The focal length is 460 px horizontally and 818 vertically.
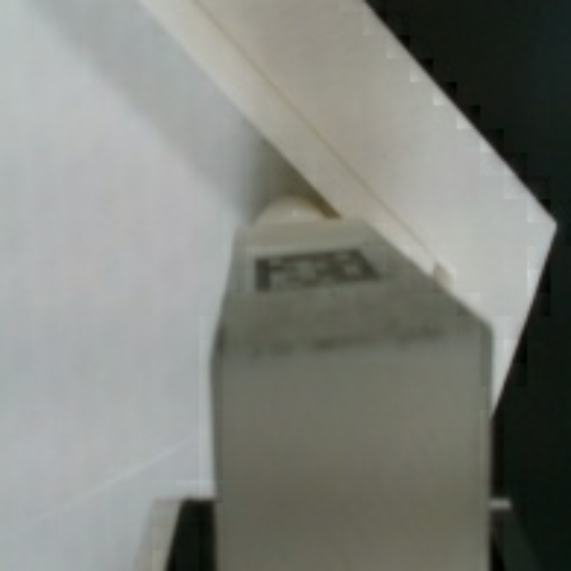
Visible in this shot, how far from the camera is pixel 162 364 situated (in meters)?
0.139

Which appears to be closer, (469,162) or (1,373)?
(469,162)

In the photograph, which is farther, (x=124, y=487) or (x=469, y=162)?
(x=124, y=487)

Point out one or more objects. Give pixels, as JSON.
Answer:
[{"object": "leg", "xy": [346, 420]}]

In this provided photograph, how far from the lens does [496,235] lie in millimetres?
114

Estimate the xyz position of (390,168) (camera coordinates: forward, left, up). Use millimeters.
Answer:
(111, -26, 16)

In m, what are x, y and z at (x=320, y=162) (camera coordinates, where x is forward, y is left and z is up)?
(0.111, -0.008, 0.017)

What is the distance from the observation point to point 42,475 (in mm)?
141

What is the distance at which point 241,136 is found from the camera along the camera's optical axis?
13.3cm

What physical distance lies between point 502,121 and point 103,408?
128 mm

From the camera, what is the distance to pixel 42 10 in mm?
128

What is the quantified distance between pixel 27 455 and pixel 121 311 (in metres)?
0.037

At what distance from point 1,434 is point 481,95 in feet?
0.501

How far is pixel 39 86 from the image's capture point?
12.9 centimetres

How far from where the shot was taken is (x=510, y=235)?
0.376ft

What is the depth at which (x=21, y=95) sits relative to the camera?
5.10 inches

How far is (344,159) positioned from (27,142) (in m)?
0.088
